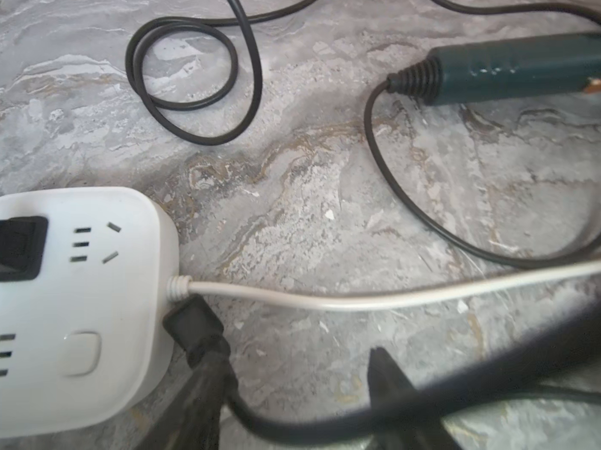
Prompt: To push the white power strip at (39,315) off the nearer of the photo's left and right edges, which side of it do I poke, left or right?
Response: Right

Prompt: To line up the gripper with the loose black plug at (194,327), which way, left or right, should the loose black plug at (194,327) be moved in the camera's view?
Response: Right

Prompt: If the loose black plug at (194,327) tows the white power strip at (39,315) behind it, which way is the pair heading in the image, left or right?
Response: Right

